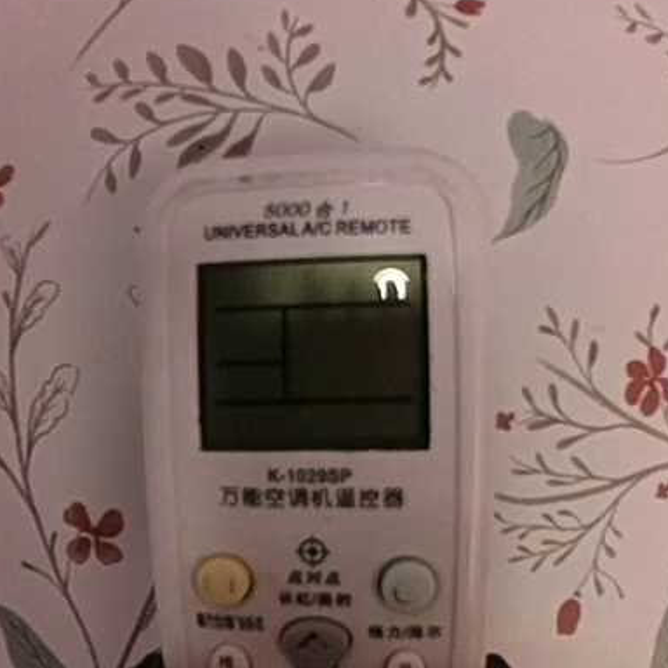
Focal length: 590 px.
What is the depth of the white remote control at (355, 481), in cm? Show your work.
Actual span ≈ 4.5 cm
Edges: (146, 484), (480, 480)
Apparent span = √((480 − 146)² + (484 − 480)²) = 334 px
Distance = focal length × actual span / apparent span = 590 × 4.5 / 334 = 7.9 cm
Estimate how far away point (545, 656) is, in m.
0.108
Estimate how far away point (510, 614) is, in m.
0.108
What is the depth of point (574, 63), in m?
0.105
